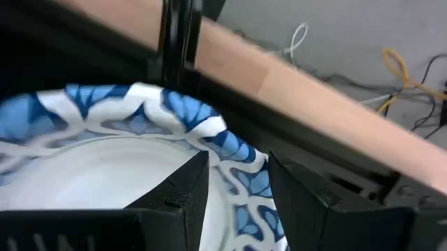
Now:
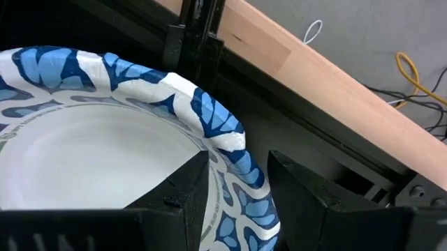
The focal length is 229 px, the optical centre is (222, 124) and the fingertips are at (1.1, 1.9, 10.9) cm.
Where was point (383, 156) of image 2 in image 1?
[368, 161]
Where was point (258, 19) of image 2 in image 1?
[233, 45]
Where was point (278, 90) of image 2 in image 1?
[260, 109]
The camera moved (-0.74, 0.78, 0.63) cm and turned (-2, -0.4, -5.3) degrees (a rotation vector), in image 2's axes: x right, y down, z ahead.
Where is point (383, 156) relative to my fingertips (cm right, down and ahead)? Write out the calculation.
Match in image 1: (368, 161)
Lens distortion: small
Corrected for the turn = (368, 161) rotated by (2, 0.4, 5.3) degrees = (366, 166)
Shift in x = 366 − 383 = -17 px
Pixels from centre = 366 − 222 = 144 px
Depth = (focal length × move right − pixels from centre × move ahead) ÷ shift = (229 × (-0.74) − 144 × 0.63) ÷ (-17) = (-169.46 − 90.72) ÷ (-17) = -260.18 ÷ (-17) = 15.3 cm
Right of the camera ≈ 11.0 cm
Down from the camera ≈ 2.2 cm
Offset = (right, down, depth) − fingertips = (11.0, 2.2, 15.3) − (1.1, 1.9, 10.9) = (9.9, 0.3, 4.4) cm
If I closed now, would that point be between the fingertips? no
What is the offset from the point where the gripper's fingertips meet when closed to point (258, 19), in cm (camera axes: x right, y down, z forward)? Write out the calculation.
Match in image 1: (233, 45)
Lens distortion: small
Corrected for the turn = (233, 45) rotated by (2, 0.4, 5.3) degrees = (242, 37)
Shift in y = 37 − 19 = 18 px
Pixels from centre = 37 − 124 = -87 px
Depth = (focal length × move down − pixels from centre × move ahead) ÷ shift = (229 × 0.78 − (-87) × 0.63) ÷ 18 = (178.62 − (-54.81)) ÷ 18 = 233.43 ÷ 18 = 13.0 cm
Right of the camera = (x − centre x) × depth ÷ focal length = (258 − 222) × 13.0 ÷ 229 = 2.0 cm
Down from the camera = (y − centre y) × depth ÷ focal length = (19 − 124) × 13.0 ÷ 229 = -6.0 cm
Offset = (right, down, depth) − fingertips = (2.0, -6.0, 13.0) − (1.1, 1.9, 10.9) = (0.9, -7.9, 2.1) cm
If I closed now, would that point be between the fingertips? no
